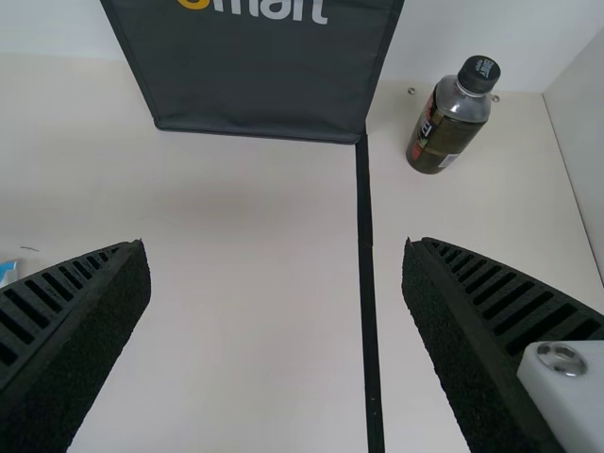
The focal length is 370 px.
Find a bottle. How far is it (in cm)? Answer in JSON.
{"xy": [456, 112], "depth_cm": 42.6}
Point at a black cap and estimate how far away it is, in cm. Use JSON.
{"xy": [478, 75], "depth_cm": 39.5}
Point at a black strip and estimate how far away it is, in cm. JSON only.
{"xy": [363, 189], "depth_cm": 51.0}
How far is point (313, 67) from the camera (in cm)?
43.1
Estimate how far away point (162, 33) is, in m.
0.396
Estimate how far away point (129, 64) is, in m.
0.434
